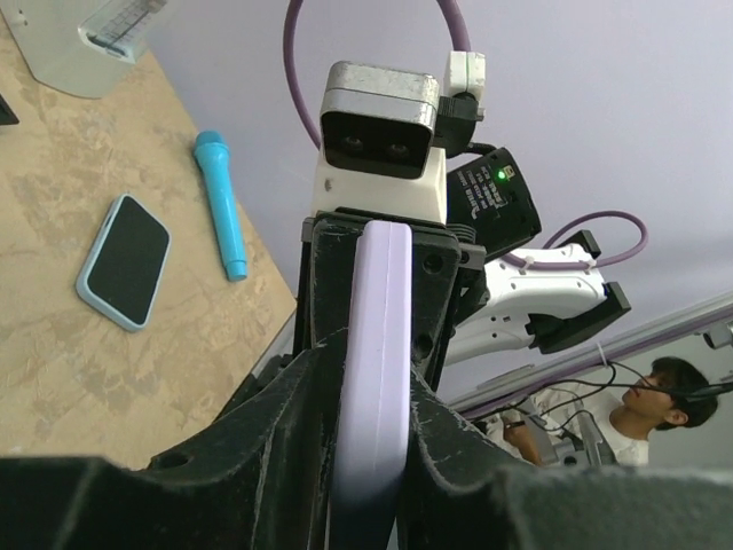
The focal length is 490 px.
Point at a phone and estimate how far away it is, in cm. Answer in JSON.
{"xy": [118, 281], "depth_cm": 47.0}
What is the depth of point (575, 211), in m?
0.779
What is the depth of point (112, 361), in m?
0.439
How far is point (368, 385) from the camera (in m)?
0.091
